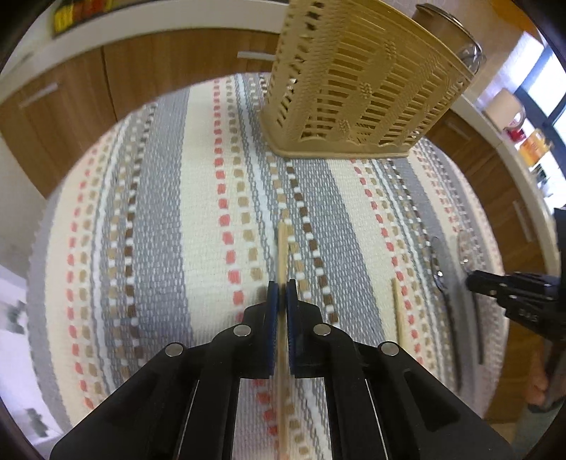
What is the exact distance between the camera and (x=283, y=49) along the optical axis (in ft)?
0.381

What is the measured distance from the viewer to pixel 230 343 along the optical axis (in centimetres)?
7.3

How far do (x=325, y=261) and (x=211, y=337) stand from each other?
9.1cm

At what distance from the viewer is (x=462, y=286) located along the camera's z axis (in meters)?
0.176

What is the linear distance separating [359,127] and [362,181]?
51 millimetres

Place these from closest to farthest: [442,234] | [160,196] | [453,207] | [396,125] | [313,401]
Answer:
[313,401] < [160,196] < [396,125] < [442,234] < [453,207]

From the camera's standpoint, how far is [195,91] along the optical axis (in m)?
0.194

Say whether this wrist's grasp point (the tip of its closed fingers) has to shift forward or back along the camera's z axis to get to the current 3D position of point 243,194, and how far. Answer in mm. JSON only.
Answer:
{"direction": "forward", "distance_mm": 25}

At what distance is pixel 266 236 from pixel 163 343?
97mm

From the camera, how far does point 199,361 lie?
67mm

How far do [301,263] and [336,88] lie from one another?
0.123 metres

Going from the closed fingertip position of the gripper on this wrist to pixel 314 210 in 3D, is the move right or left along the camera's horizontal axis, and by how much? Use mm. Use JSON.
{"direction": "right", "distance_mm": 25}

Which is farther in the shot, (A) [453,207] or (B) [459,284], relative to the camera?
(A) [453,207]

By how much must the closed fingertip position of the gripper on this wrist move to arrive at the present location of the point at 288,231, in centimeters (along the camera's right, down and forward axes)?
(0.4, -3.7, 2.1)

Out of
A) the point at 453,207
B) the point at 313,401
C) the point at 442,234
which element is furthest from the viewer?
the point at 453,207

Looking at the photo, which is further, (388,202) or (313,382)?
(388,202)

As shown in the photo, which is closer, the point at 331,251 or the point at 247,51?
the point at 331,251

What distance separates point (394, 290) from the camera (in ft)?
0.500

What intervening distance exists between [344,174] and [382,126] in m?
0.059

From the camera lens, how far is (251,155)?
0.172m

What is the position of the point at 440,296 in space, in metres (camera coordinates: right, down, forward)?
(0.151, 0.059, 0.162)

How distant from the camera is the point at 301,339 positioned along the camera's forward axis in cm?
8.0

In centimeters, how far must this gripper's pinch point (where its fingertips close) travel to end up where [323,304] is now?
3.0

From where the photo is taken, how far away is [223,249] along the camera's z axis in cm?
13.6

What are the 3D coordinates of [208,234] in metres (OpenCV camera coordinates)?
(-0.049, 0.000, 0.137)

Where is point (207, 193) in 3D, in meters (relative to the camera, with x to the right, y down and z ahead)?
(-0.054, -0.030, 0.149)

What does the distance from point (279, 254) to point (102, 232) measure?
130mm
